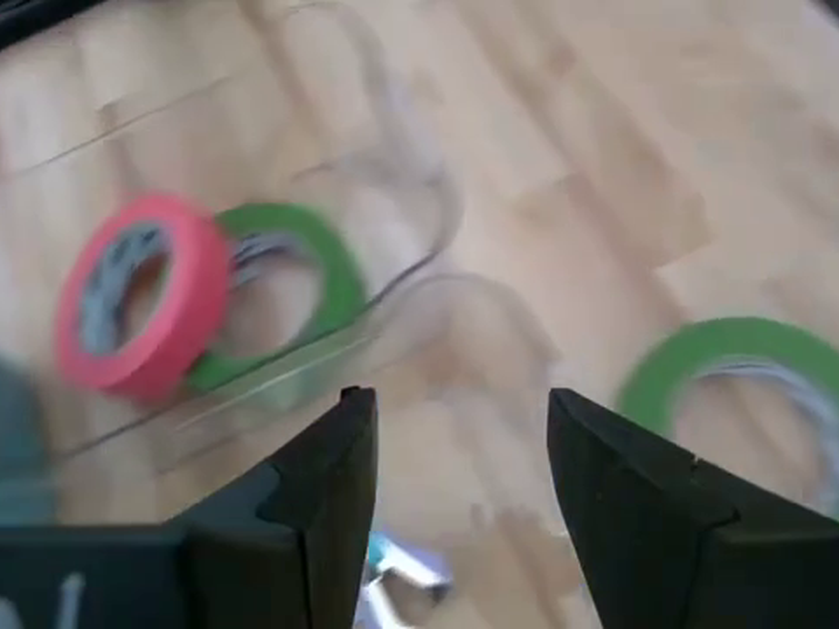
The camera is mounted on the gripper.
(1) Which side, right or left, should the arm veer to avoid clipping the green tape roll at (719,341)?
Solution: left
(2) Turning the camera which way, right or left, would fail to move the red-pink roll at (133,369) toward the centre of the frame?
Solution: right
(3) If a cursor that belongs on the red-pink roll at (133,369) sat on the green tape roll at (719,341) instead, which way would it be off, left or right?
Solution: right
